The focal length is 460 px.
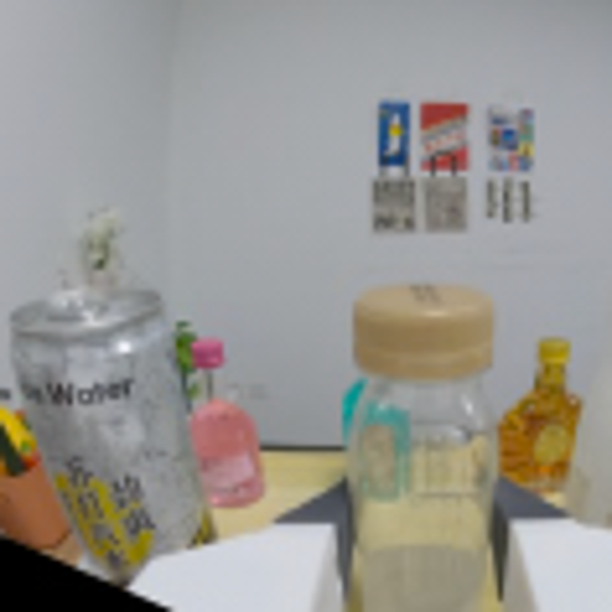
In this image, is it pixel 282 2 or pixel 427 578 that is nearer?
pixel 427 578

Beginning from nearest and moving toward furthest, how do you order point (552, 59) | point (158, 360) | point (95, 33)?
1. point (158, 360)
2. point (95, 33)
3. point (552, 59)

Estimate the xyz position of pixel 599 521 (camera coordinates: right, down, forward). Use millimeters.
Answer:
(95, 79, 120)

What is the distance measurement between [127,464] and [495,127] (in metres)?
1.992

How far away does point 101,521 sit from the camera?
0.115 metres

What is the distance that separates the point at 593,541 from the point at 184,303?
211.0cm

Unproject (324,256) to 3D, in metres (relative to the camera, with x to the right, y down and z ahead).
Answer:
(0.075, -0.210, 1.950)

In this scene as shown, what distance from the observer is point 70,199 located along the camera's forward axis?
1.243 metres

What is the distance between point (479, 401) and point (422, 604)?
0.208ft

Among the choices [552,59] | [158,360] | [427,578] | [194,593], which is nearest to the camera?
[194,593]

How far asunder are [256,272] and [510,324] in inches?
46.12

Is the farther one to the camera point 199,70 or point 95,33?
point 199,70

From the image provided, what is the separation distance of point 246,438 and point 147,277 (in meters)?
1.727

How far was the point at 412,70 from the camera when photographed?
1717 millimetres

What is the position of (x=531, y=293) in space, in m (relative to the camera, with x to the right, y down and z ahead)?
(1.009, -0.046, 1.867)

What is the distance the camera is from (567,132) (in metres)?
1.675

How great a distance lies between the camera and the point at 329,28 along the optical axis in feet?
5.648

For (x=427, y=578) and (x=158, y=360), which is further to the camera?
(x=158, y=360)

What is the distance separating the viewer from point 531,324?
1.900m

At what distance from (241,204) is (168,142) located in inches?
18.30

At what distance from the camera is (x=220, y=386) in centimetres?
24.8

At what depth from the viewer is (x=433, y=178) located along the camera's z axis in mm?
1811

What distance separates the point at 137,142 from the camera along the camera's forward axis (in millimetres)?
1639
